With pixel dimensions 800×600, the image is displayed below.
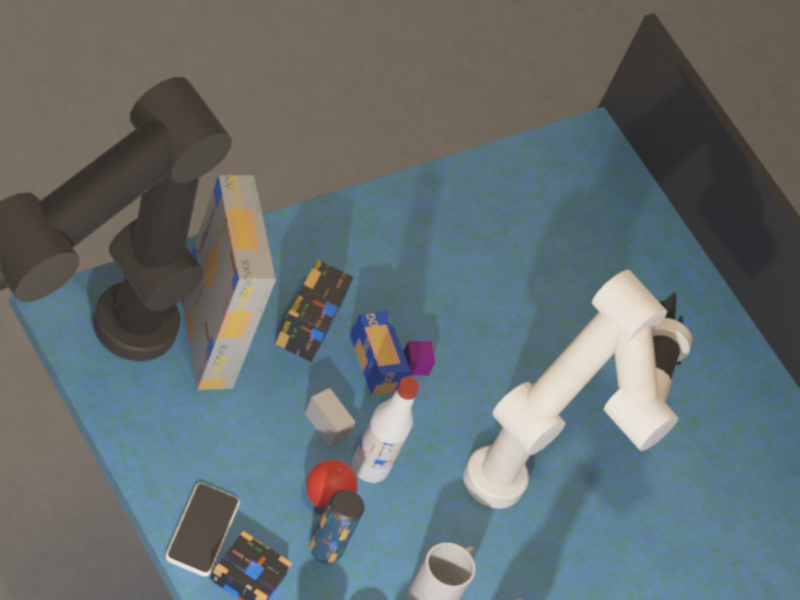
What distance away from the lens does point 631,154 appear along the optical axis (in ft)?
15.294

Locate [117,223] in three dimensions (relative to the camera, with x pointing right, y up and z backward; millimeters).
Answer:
(-531, 144, -5072)

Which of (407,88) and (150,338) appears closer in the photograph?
(150,338)

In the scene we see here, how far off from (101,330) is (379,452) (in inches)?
18.40

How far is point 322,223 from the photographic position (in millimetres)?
4399

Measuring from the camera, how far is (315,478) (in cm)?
404.5

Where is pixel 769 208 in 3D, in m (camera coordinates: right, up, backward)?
(0.601, 0.149, -4.392)

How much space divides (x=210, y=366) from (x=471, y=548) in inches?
19.14

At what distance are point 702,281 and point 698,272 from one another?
0.73 inches

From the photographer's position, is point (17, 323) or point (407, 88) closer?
point (17, 323)

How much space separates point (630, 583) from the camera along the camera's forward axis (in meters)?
4.159

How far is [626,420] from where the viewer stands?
12.963ft

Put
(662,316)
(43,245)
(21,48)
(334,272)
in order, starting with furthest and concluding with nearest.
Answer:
(21,48), (334,272), (662,316), (43,245)

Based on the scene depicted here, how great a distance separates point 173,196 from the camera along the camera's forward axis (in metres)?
3.831

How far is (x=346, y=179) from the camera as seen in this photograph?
527.7 cm

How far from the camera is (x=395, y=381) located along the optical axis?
13.830 ft

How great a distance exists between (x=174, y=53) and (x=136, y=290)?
1.400 m
